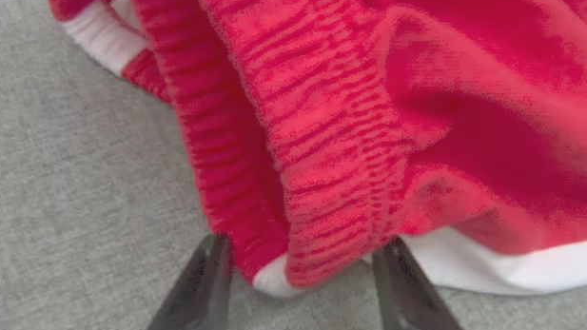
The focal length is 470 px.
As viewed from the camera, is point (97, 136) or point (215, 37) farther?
point (97, 136)

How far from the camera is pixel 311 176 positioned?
7.8 cm

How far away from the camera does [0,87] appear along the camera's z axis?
13.3 centimetres

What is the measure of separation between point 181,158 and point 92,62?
43mm

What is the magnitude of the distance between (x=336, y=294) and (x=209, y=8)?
0.072 meters

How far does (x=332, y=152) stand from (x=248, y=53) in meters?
0.021

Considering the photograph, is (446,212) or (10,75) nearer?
(446,212)

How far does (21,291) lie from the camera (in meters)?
0.102

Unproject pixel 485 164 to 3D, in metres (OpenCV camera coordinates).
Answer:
(0.043, 0.000, 0.104)

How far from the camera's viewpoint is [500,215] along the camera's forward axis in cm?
10.9

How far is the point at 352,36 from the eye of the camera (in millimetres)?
79

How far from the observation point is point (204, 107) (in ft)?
0.319

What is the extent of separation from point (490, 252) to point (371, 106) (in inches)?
2.48

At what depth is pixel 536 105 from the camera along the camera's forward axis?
9.5cm

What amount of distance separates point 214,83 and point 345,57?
1.20 inches

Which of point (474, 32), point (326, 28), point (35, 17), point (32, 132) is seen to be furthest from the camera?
point (35, 17)

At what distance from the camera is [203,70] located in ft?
0.312

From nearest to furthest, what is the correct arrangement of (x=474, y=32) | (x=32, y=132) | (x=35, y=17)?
(x=474, y=32)
(x=32, y=132)
(x=35, y=17)

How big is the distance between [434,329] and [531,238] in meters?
0.058

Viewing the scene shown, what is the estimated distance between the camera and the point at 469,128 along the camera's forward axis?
0.315 ft

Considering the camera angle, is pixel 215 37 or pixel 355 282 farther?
pixel 355 282

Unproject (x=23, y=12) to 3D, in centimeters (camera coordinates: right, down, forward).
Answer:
(-8.4, -4.7, 15.2)

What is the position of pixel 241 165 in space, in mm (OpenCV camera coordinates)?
(-11, 0, 103)
